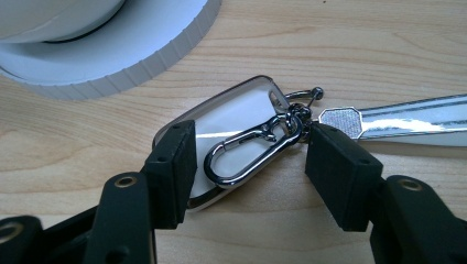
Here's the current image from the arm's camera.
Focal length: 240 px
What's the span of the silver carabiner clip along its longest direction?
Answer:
around 1.6 in
